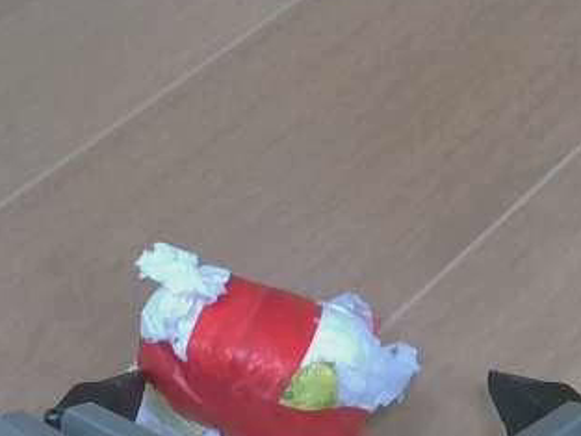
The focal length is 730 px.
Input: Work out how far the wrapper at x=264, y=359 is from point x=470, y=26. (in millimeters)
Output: 200 mm
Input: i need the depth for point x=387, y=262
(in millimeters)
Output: 269 mm
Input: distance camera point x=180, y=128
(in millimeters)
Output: 305 mm
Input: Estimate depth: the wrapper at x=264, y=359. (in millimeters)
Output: 195 mm
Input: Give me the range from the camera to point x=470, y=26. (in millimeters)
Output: 325 mm
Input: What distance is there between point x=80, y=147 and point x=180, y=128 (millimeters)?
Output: 43 mm
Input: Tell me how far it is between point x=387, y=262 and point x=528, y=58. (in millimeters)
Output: 118 mm
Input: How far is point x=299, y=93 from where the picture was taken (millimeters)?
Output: 311 mm
